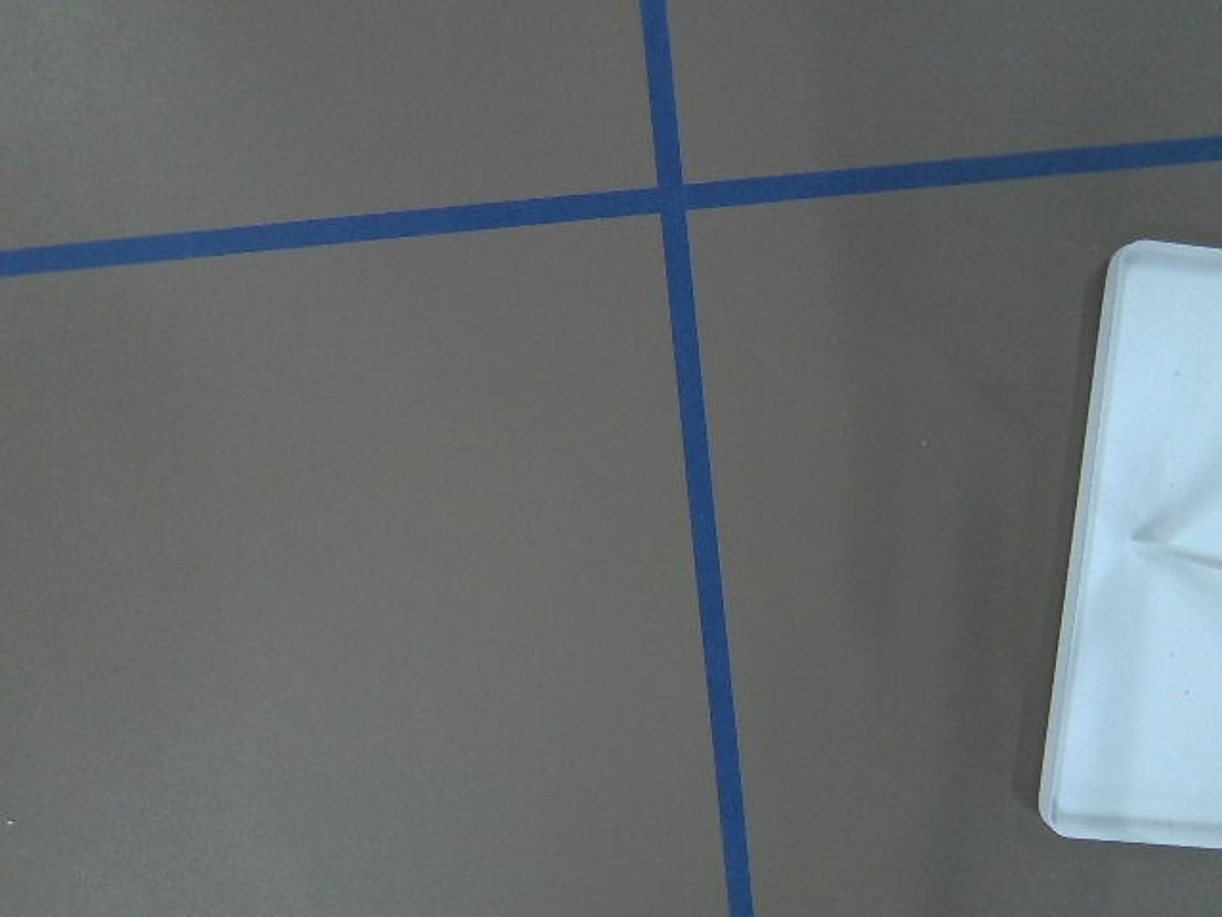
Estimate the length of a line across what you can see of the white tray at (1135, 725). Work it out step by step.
Real span ≈ 24.3 cm
Edges: (1131, 245), (1131, 839)
Apparent span = 839 − 245 = 594 px
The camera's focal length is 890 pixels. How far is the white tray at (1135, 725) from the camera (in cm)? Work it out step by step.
Distance from the camera = focal length × real span ÷ apparent span = 890 × 24.3 ÷ 594 = 36.4 cm
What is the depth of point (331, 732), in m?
0.357
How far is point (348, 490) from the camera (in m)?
0.351
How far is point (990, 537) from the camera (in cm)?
36.1
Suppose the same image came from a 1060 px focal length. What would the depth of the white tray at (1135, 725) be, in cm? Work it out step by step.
Distance from the camera = focal length × real span ÷ apparent span = 1060 × 24.3 ÷ 594 = 43.4 cm
